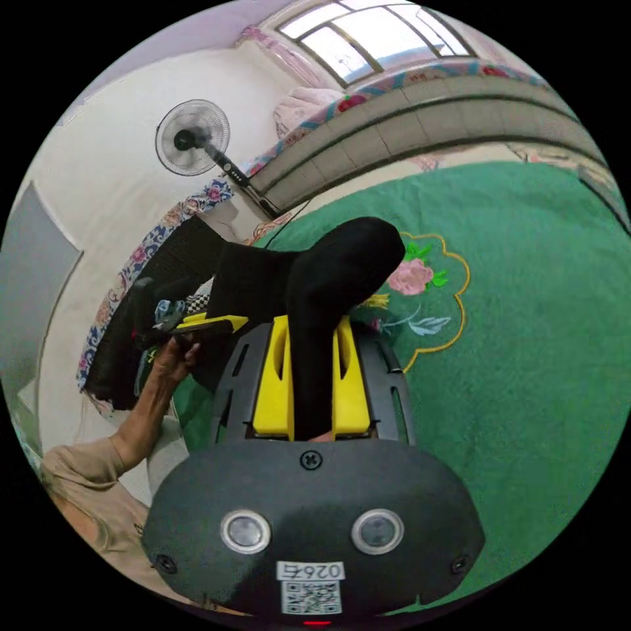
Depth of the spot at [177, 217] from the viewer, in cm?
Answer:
96.0
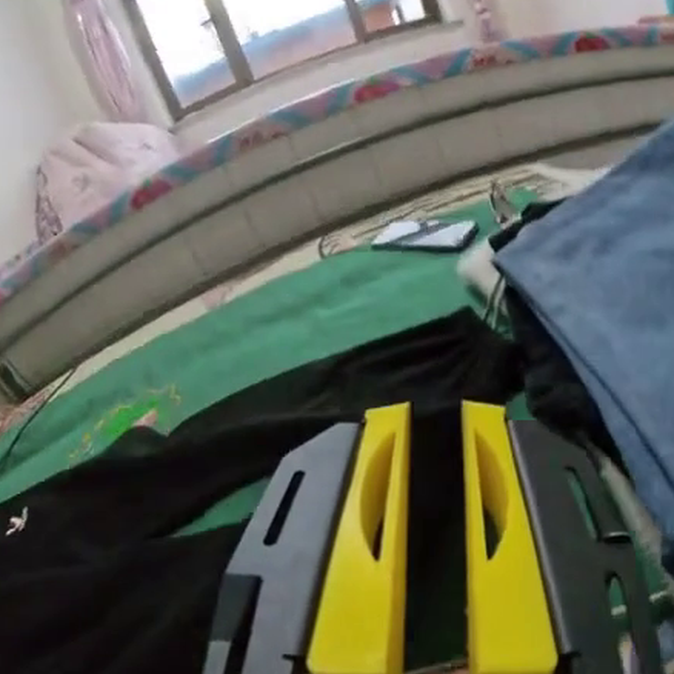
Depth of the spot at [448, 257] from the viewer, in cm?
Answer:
68.7
